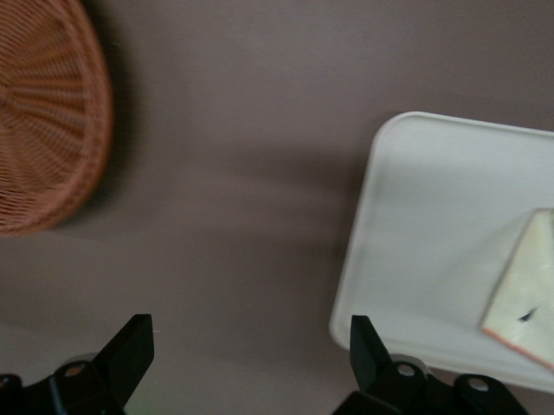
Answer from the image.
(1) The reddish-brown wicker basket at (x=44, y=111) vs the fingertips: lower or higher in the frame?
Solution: The reddish-brown wicker basket at (x=44, y=111) is higher in the frame.
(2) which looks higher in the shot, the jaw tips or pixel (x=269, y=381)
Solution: The jaw tips are higher in the shot.
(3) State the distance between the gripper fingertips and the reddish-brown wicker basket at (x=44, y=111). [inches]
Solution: Approximately 12.8 in.
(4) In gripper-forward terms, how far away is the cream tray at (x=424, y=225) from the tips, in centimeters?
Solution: Roughly 17.1 cm.
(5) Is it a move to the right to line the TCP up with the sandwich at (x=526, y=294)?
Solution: yes
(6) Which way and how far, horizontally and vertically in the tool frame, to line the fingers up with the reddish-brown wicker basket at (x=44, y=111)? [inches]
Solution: Go 8.9 in to the left and 4.8 in up.
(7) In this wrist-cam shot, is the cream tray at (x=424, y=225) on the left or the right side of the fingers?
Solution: Right.
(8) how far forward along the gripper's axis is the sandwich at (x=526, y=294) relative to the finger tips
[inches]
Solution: About 6.4 in along the axis.
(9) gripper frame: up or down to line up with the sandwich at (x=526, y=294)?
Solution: For pointing at the sandwich at (x=526, y=294), the required vertical shift in the gripper frame is down.
